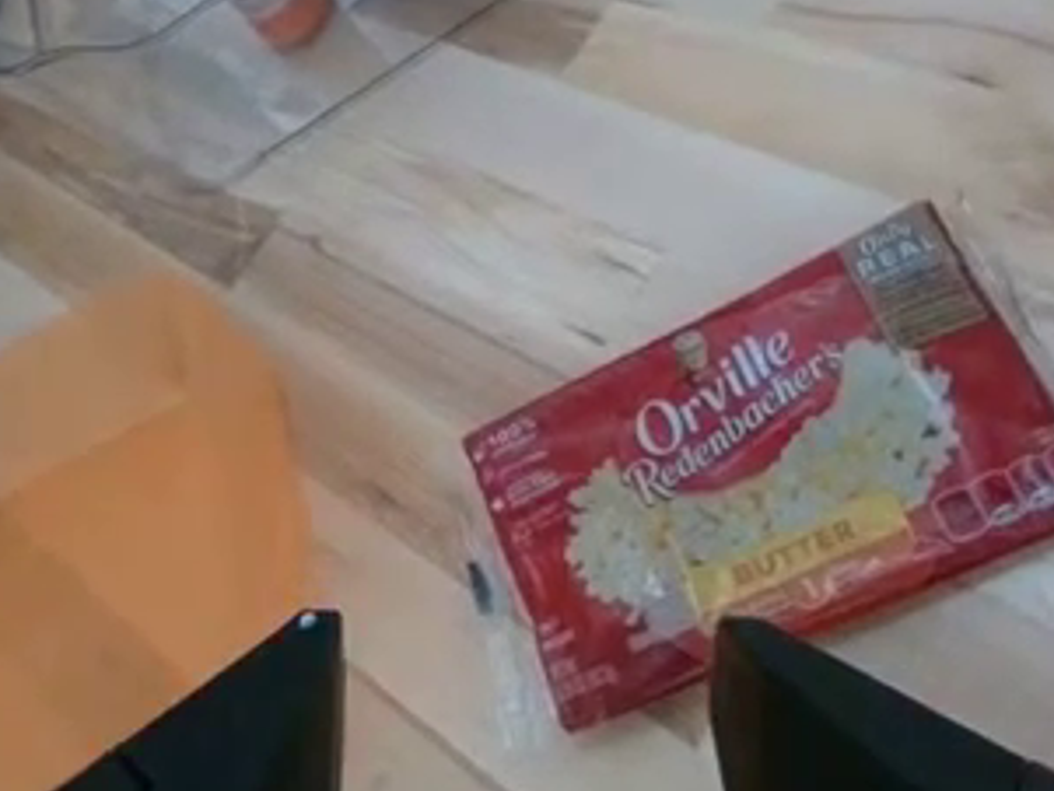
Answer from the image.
- Does the popcorn bag @ [824, 449] span more than 2 inches in width?
- Yes.
- Toward which side of the image, left or right, must the popcorn bag @ [824, 449] move to be horizontally centred?
- Left.
